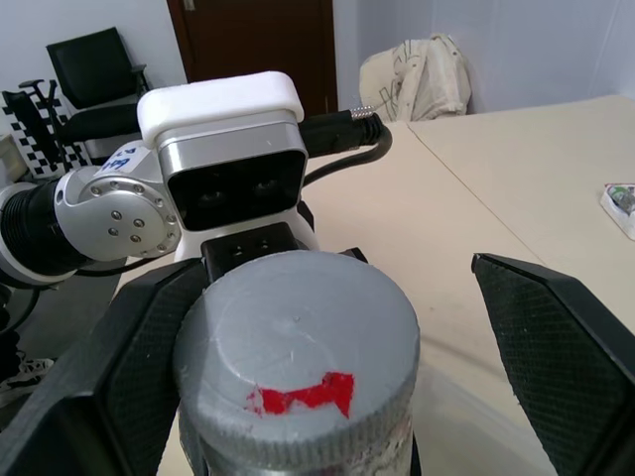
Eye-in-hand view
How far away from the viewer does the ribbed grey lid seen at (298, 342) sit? 7.0 cm
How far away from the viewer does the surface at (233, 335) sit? 7.4 cm
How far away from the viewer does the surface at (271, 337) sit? 7.2 cm
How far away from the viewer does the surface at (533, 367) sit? 7.5 cm
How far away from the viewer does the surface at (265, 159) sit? 11.1 cm
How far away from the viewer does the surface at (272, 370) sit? 6.7 cm
